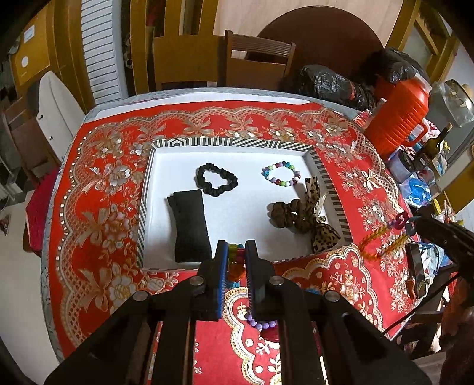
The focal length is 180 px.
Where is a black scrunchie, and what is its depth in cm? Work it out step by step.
Location: (206, 186)
Opposite edges: (197, 173), (231, 189)
Span in the image = sqrt((231 - 197)^2 + (189 - 173)^2) = 38 px
True span: about 6.6 cm
Distance = focal length * true span / span in the image = 180 * 6.6 / 38 = 31.3 cm
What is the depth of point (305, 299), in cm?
6.8
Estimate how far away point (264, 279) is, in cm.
8.1
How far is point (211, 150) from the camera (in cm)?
34.8
